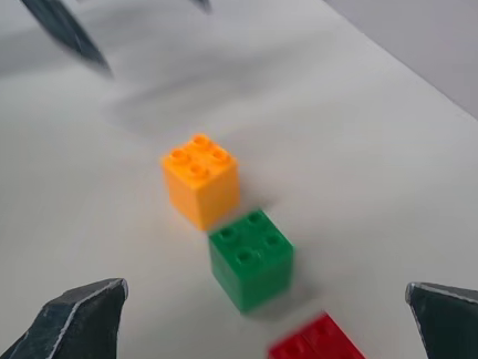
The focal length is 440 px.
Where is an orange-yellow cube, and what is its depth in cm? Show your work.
Pixel: (199, 168)
Opposite edges: (172, 150), (230, 208)
Apparent size = sqrt((230 - 172)^2 + (208 - 150)^2) = 82 px
Physical size: about 4.5 cm
Distance from the camera = focal length * physical size / apparent size = 440 * 4.5 / 82 = 24.1 cm
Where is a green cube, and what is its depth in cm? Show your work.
Pixel: (251, 254)
Opposite edges: (232, 224), (273, 296)
Apparent size = sqrt((273 - 232)^2 + (296 - 224)^2) = 83 px
Physical size: about 4.2 cm
Distance from the camera = focal length * physical size / apparent size = 440 * 4.2 / 83 = 22.3 cm
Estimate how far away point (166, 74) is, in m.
0.332
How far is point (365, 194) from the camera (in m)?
0.260
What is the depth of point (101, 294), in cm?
8.7
